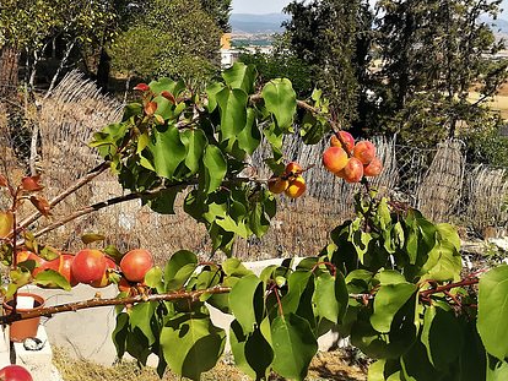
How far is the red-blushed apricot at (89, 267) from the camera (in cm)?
84.1
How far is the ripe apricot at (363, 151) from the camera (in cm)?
119.6
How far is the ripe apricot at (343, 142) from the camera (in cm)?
114.9
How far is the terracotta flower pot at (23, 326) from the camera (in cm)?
274.2
